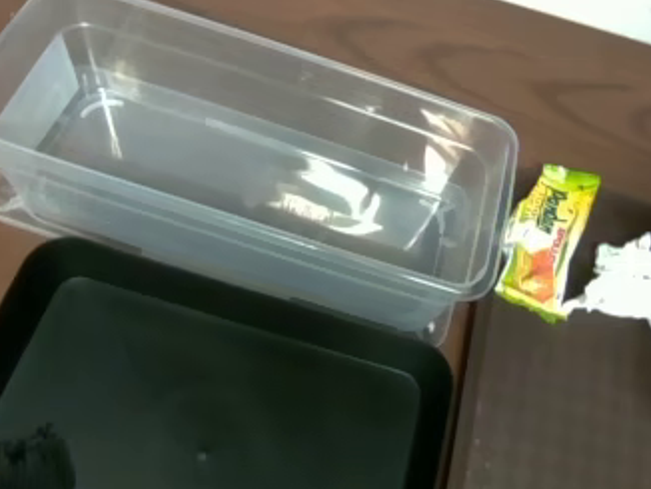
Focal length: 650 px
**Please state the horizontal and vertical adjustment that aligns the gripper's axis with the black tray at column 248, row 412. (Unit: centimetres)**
left by 7.5, then down by 20.9

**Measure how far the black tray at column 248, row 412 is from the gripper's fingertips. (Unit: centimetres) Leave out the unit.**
32.6

